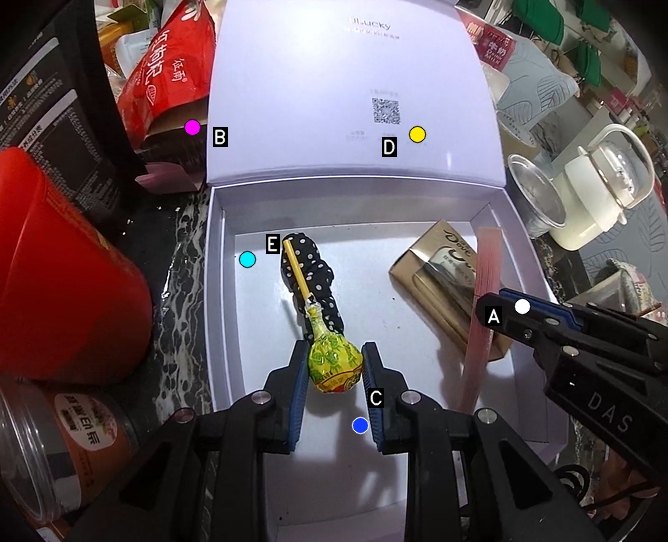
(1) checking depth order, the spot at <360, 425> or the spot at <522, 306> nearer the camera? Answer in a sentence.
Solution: It's the spot at <522, 306>.
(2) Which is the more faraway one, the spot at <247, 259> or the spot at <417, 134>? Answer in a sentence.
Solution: The spot at <247, 259> is deeper.
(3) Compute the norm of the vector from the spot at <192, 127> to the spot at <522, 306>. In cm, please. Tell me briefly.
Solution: 22.8 centimeters
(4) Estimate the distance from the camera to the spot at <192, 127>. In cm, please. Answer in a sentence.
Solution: It's about 13.5 centimeters away.
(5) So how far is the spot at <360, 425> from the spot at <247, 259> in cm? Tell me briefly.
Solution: Looks like 13.5 centimeters.
